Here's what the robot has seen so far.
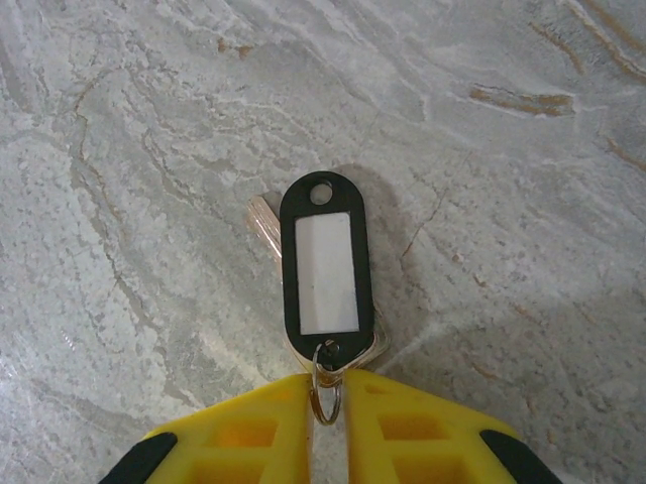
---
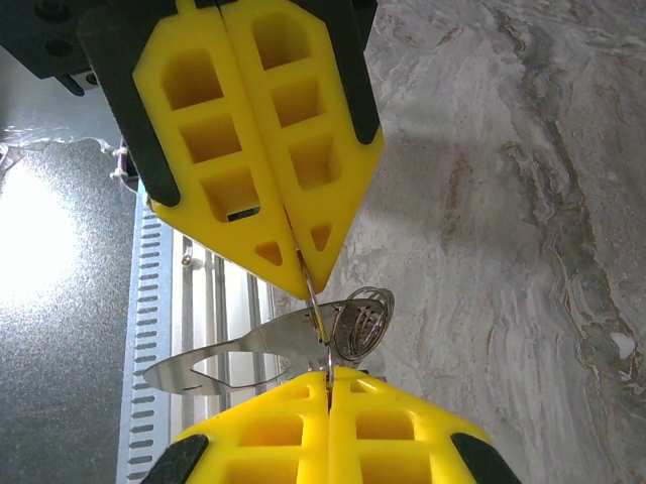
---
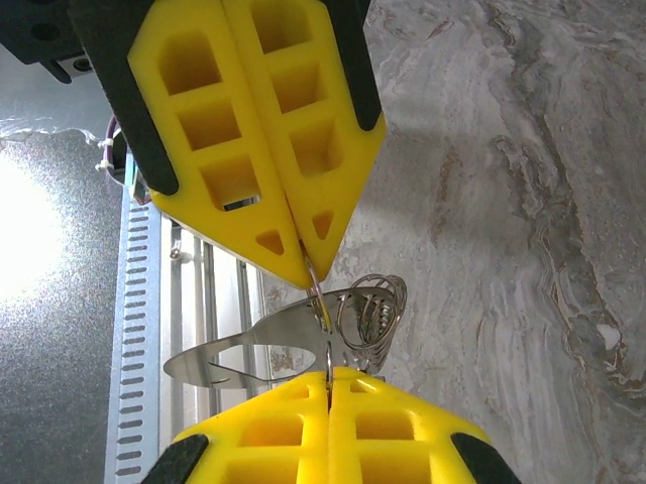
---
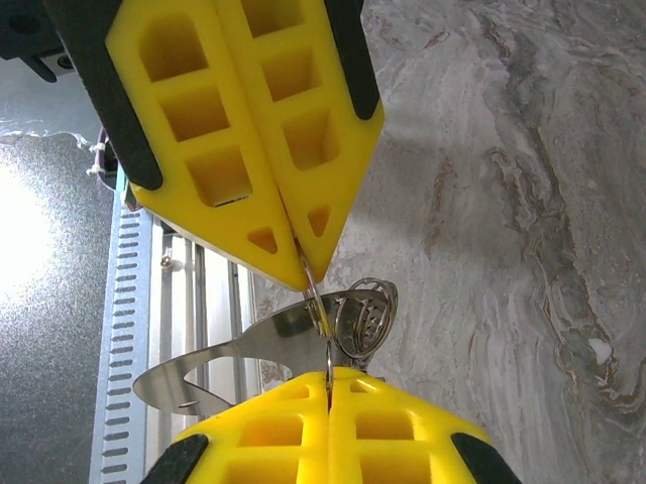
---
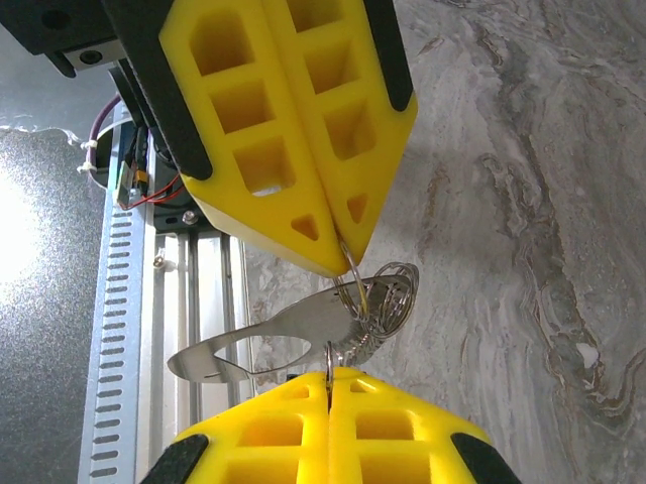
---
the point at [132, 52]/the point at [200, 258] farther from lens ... the point at [200, 258]
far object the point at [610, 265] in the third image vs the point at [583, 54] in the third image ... the point at [583, 54] in the third image
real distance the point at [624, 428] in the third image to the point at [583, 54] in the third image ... 432 mm
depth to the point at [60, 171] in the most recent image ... 393 mm
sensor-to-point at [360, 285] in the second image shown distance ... 359 mm
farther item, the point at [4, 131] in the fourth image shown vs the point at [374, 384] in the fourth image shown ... the point at [4, 131] in the fourth image shown
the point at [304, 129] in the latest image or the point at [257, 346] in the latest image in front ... the point at [304, 129] in the latest image
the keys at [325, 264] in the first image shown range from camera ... 102 mm
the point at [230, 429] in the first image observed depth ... 72 mm
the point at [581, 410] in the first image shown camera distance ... 86 mm
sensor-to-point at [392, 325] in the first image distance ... 97 mm
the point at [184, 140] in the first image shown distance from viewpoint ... 115 mm
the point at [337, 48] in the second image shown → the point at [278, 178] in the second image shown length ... 29 mm
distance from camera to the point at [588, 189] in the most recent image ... 427 mm
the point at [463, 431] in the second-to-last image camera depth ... 64 mm
